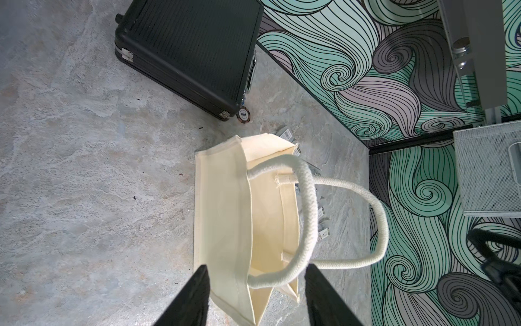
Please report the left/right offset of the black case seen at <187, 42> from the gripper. From here, 4.8 in to the left.
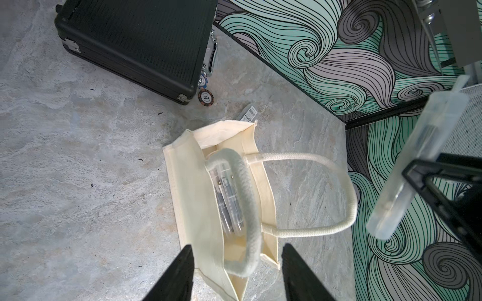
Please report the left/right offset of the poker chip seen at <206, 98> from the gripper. From here, 3.0 in to the left.
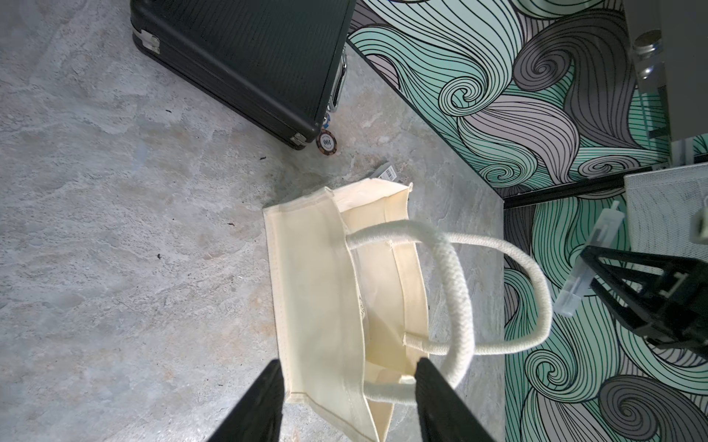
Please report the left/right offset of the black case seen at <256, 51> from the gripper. From here, 4.4 in to the left.
